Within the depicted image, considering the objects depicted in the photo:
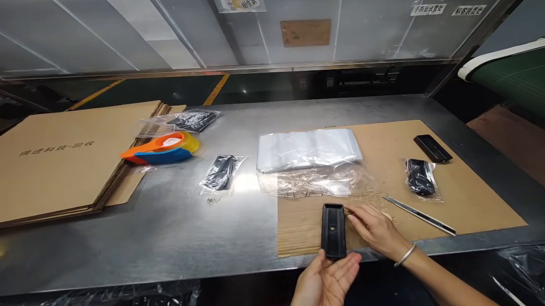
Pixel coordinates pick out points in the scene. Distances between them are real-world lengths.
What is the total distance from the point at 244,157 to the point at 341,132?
32.3 centimetres

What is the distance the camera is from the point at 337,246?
1.024 ft

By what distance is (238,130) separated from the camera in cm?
61.6

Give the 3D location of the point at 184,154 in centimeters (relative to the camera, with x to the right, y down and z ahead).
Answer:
(-25.6, 0.4, 56.2)

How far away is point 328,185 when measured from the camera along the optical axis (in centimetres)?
39.3

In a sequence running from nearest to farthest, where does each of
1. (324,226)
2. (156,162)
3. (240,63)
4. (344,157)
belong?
(324,226)
(344,157)
(240,63)
(156,162)

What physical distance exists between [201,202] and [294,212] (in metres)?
0.241

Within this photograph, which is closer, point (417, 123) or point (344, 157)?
point (344, 157)

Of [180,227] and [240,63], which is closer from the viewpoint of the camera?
[180,227]

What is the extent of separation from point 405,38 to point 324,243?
2.557 feet

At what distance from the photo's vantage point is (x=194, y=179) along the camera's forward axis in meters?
0.523

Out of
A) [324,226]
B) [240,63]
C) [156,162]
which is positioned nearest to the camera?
[324,226]

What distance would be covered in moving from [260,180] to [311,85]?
0.751 metres

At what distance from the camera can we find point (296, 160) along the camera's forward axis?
0.438 metres

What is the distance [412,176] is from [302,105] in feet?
1.713

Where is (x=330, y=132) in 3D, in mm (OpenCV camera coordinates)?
(186, -86, 471)

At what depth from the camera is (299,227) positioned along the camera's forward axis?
0.362 metres

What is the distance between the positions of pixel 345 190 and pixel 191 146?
505mm

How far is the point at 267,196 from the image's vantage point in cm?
43.0

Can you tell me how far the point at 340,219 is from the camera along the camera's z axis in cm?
34.2

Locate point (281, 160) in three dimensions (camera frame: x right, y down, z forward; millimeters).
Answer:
(29, 29, 457)

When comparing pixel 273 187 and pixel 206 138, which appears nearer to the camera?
pixel 273 187

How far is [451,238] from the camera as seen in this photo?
0.888 ft
